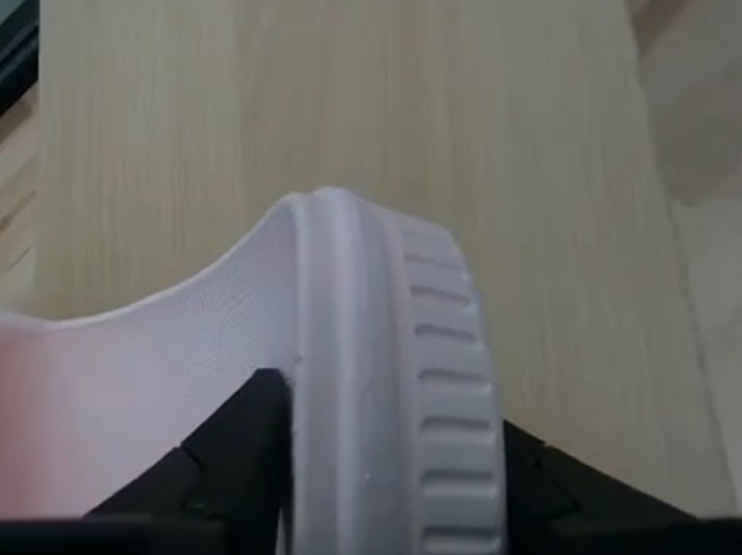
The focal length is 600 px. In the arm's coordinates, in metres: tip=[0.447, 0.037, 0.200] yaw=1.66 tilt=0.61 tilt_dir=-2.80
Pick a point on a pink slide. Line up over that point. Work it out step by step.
Pink slide: pixel (305, 424)
Where the gripper would land: (344, 405)
Offset right in the image ≈ -0.002 m
Offset up in the image ≈ -0.005 m
Image right, in the arm's axes = (cos(yaw), sin(yaw)) = (cos(1.66), sin(1.66)) = (-0.089, 0.996)
Image up, in the arm's axes = (-sin(yaw), cos(yaw)) = (-0.996, -0.089)
Move = offset right · image right + offset up · image up = -0.002 · (-0.089, 0.996) + (-0.005) · (-0.996, -0.089) = (0.005, -0.002) m
Target = tip + move = (0.447, 0.037) + (0.005, -0.002) = (0.452, 0.035) m
Distance to move = √(0.005² + (-0.002)²) = 0.005 m
Lined up already (within 0.02 m)? 0.005 < 0.02, so yes
